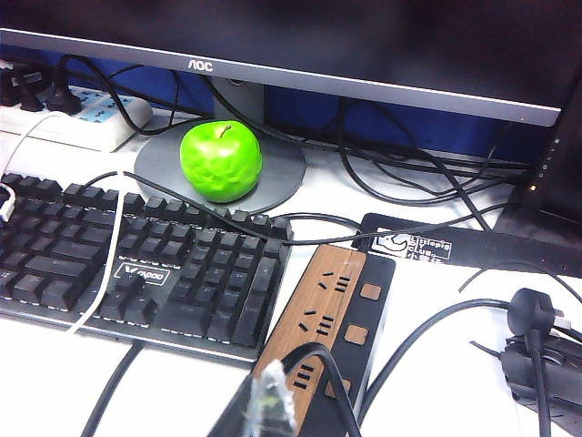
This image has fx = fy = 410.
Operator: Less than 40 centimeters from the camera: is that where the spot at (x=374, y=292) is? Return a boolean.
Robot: true
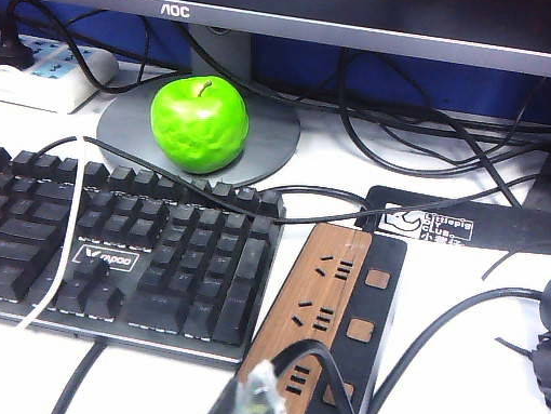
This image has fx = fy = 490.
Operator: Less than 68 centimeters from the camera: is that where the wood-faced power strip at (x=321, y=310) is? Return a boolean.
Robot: true
